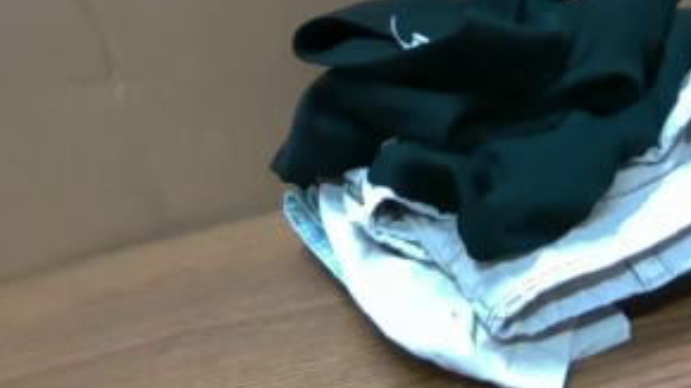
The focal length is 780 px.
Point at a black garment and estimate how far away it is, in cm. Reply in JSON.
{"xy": [525, 96], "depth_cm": 39.0}
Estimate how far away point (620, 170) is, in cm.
37.8
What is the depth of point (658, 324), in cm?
39.0
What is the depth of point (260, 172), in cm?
63.7
